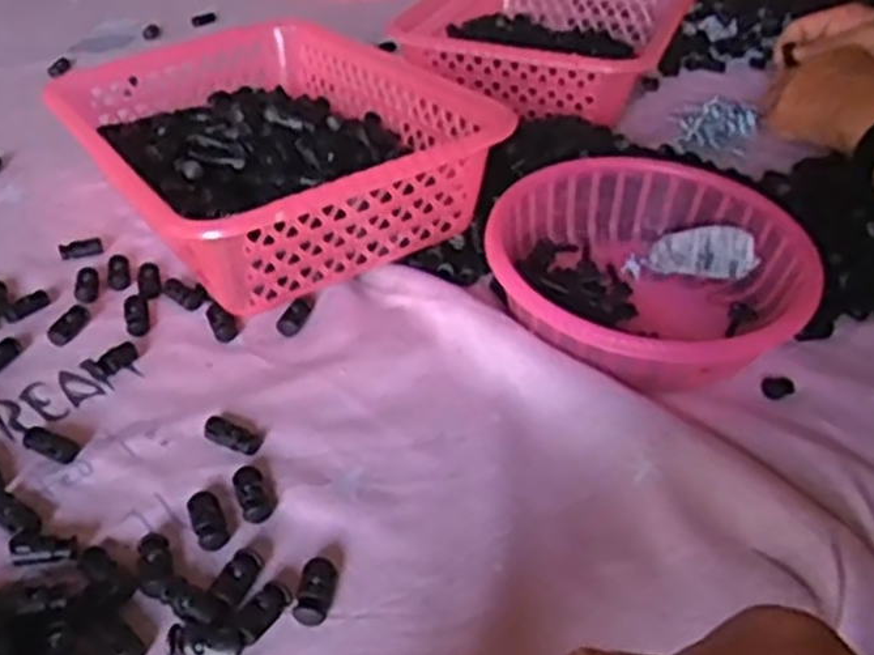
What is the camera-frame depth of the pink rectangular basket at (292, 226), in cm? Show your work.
Edges: (44, 90), (514, 128)
Real size across the view ≈ 31.3 cm
Apparent size = √((514 − 44)² + (128 − 90)²) = 472 px
Focal length ≈ 950 px
Distance = focal length × real size / apparent size = 950 × 31.3 / 472 = 63.0 cm
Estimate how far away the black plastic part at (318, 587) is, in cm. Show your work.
Edges: (325, 557), (307, 626)
Real size across the view ≈ 2.8 cm
Apparent size = √((325 − 307)² + (626 − 557)²) = 71 px
Distance = focal length × real size / apparent size = 950 × 2.8 / 71 = 37.5 cm
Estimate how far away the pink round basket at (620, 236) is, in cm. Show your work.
Edges: (490, 270), (824, 270)
Real size across the view ≈ 18.7 cm
Apparent size = 824 − 490 = 334 px
Distance = focal length × real size / apparent size = 950 × 18.7 / 334 = 53.2 cm
